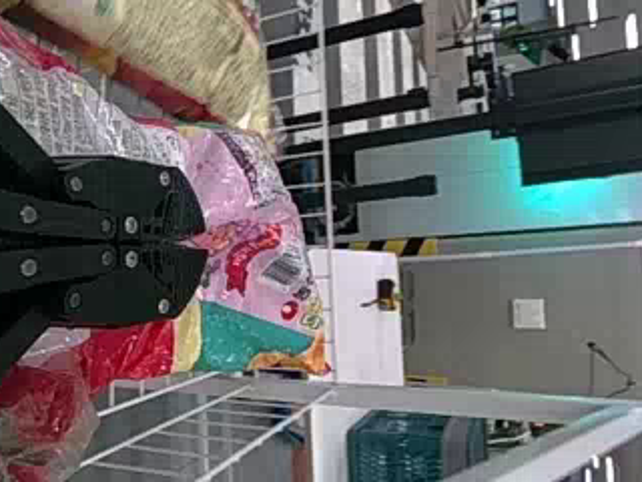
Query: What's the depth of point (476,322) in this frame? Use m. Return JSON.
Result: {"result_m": 1.85}
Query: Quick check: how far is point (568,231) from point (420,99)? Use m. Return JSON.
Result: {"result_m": 0.84}
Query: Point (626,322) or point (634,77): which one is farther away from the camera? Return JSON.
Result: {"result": "point (626,322)"}
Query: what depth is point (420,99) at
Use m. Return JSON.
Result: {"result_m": 1.58}
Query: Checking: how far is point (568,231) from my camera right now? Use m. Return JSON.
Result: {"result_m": 1.74}
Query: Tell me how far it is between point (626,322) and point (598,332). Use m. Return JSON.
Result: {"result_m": 0.11}
